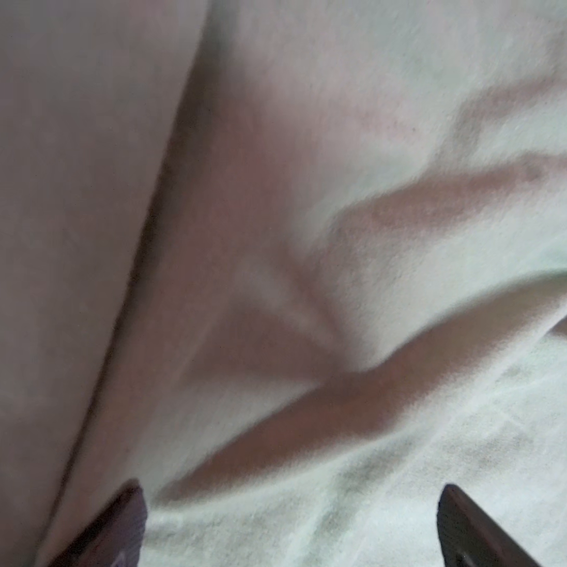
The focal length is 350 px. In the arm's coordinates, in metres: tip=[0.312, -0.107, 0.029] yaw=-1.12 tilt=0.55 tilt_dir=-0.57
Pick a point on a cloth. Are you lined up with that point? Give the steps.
Cloth: at (348, 218)
Where the gripper would land: (259, 467)
Error right in the picture ≈ 0.030 m
Error up in the picture ≈ 0.073 m
Picture right, in the arm's axes = (cos(yaw), sin(yaw)) = (cos(-1.12), sin(-1.12)) = (0.436, -0.900)
Picture up, in the arm's axes = (-sin(yaw), cos(yaw)) = (0.900, 0.436)
Move = error right × picture right + error up × picture up = 0.030 × (0.436, -0.900) + 0.073 × (0.900, 0.436) = (0.079, 0.005) m
Target = tip + move = (0.312, -0.107) + (0.079, 0.005) = (0.391, -0.102) m
Length of the move = √(0.079² + 0.005²) = 0.079 m
Lined up (within 0.02 m)? 0.079 ≥ 0.02, so no
